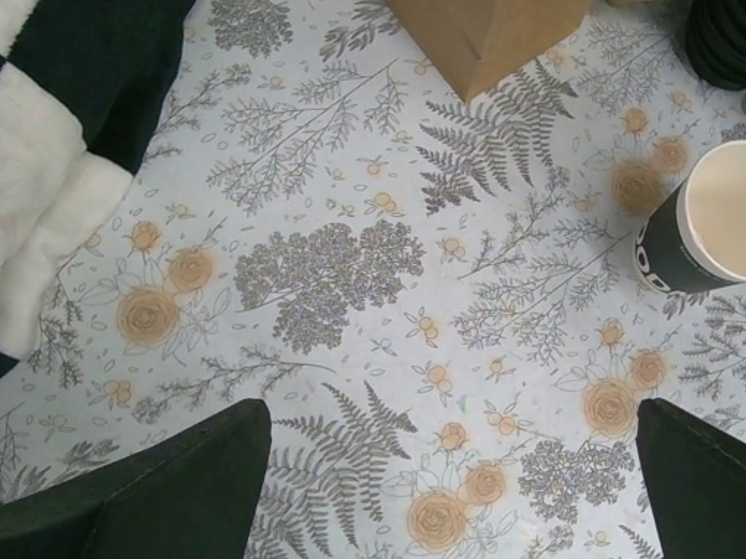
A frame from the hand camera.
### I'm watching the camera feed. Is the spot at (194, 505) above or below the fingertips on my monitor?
Below

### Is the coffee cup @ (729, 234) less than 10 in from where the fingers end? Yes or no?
No

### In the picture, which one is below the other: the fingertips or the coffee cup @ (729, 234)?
The fingertips

